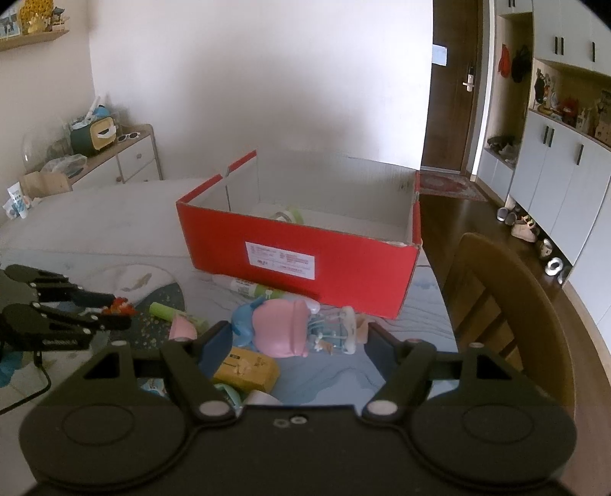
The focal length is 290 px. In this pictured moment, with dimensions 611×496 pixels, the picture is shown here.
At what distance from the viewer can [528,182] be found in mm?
1563

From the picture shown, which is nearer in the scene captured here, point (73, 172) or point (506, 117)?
point (73, 172)

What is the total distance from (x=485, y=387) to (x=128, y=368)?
0.105 metres

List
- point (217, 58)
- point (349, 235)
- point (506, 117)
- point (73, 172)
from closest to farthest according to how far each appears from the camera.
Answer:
point (349, 235)
point (73, 172)
point (217, 58)
point (506, 117)

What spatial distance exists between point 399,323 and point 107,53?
1.579 meters

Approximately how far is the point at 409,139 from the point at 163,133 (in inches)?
44.20

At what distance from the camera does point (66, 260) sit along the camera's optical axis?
39.7 centimetres

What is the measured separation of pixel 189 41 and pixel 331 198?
1.049m

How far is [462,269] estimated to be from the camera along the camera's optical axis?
16.75 inches

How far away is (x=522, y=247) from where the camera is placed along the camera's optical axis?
158.5 cm

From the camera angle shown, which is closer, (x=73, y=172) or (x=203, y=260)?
(x=203, y=260)

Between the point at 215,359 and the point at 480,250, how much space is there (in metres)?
0.421

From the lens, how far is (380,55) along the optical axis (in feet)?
2.871

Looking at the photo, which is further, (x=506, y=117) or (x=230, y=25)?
(x=506, y=117)

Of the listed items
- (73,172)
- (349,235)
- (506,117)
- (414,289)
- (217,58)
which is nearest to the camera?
(349,235)

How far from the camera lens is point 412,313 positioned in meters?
0.304

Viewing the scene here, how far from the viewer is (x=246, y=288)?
1.061 ft

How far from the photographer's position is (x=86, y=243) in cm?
43.5

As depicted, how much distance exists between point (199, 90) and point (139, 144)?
1.139 feet

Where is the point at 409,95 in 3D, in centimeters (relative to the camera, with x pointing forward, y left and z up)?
(96.5, -45.1, 67.5)

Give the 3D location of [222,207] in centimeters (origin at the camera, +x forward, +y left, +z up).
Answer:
(39.9, 11.2, 7.6)

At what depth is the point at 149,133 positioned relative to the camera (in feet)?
3.555

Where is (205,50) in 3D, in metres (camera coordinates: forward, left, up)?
(0.893, 0.391, 0.869)
